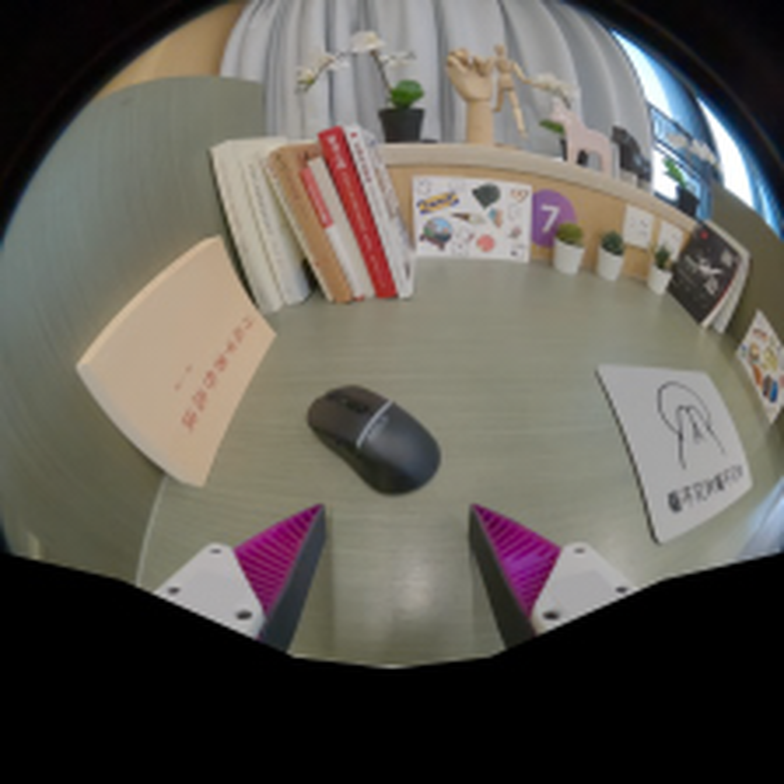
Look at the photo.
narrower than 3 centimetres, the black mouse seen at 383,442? No
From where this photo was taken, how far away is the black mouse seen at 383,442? 200 millimetres
